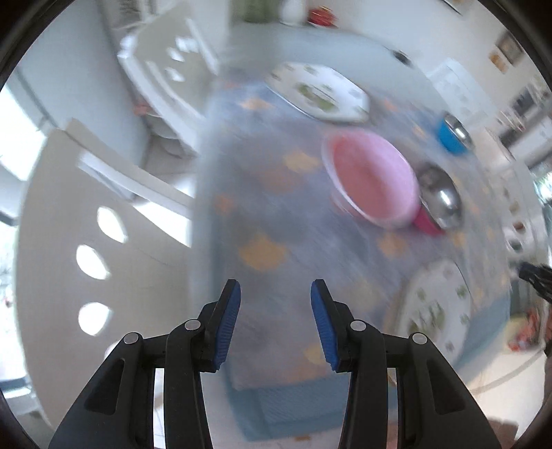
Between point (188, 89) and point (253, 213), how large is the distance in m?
0.336

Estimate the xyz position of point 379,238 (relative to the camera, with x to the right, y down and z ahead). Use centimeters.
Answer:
(14.5, 1.1, 26.6)

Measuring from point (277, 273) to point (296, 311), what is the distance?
0.162ft

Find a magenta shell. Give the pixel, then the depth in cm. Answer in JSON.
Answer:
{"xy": [438, 204], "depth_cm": 26.7}

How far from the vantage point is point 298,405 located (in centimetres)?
19.3

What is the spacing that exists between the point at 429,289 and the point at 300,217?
21.3cm

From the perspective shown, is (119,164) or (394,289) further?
(394,289)

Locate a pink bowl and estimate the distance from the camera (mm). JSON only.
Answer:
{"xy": [373, 180], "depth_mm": 284}

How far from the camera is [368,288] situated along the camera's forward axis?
0.245 meters

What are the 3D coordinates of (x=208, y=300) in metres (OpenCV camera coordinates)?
(-0.074, 0.079, 0.222)

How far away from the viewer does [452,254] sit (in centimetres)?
27.7

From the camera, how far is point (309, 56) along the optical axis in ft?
1.285

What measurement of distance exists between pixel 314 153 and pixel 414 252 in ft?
0.695

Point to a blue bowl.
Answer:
(452, 133)

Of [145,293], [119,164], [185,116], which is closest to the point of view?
[119,164]

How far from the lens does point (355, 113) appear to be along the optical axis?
0.336m

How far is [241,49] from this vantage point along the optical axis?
0.377 metres

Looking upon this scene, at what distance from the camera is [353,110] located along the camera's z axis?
339 millimetres

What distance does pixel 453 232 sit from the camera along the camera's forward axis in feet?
0.951

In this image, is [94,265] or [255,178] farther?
[255,178]
